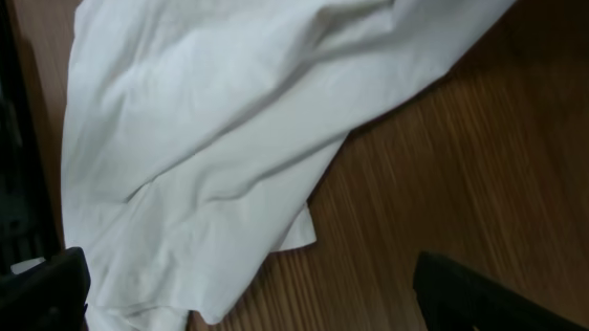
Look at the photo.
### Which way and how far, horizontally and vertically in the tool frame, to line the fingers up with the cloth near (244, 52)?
Left: 12 mm, up: 25 mm

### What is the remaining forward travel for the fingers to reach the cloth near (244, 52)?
Approximately 191 mm

